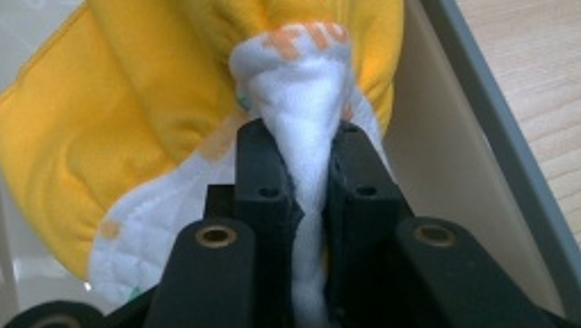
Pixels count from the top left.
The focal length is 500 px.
range to pixel (443, 226) - 8 cm.
grey bin position in the image - (495, 110)
lens-to-pixel (579, 1) distance - 27 cm.
